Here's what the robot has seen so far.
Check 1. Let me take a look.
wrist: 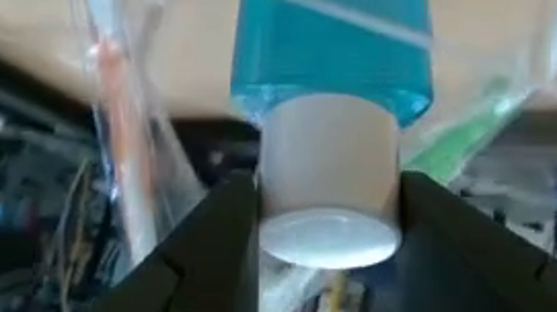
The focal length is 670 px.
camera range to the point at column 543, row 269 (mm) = 73
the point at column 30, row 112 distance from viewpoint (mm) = 452
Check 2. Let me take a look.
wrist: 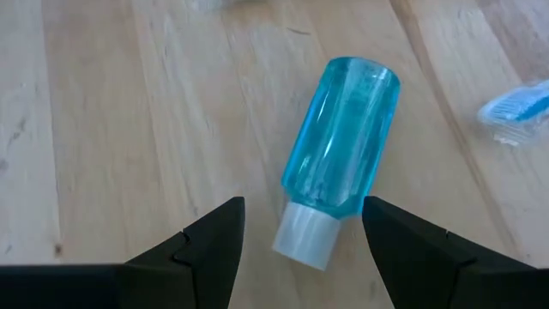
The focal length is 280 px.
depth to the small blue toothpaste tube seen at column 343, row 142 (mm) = 114
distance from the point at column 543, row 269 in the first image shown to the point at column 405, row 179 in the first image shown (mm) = 32
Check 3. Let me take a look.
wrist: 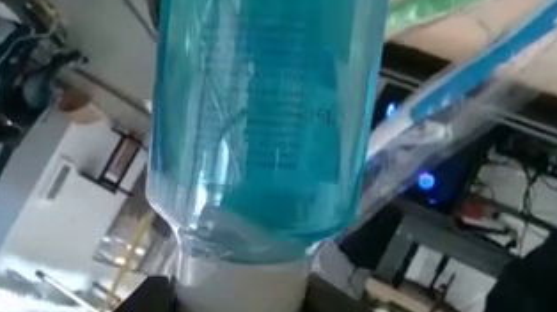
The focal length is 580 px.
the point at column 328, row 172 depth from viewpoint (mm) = 88
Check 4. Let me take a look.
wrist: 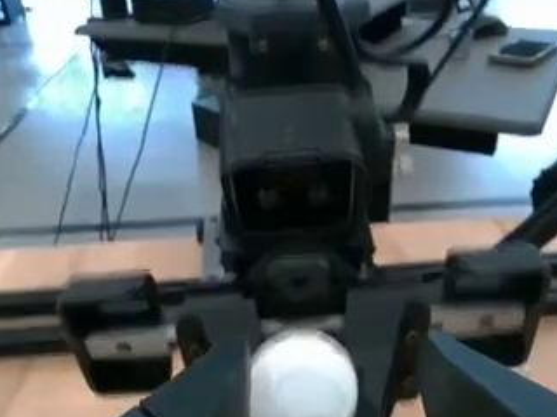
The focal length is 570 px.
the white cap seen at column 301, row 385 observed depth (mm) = 111
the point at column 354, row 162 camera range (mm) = 190
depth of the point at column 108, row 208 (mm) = 2405
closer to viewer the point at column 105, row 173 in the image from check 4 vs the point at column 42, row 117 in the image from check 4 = point at column 105, row 173 in the image from check 4
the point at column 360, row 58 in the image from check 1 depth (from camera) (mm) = 106
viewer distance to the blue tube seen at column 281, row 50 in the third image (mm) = 84
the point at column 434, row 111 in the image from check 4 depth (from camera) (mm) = 774
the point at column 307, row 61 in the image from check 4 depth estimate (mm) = 238
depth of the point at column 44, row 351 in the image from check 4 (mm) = 469
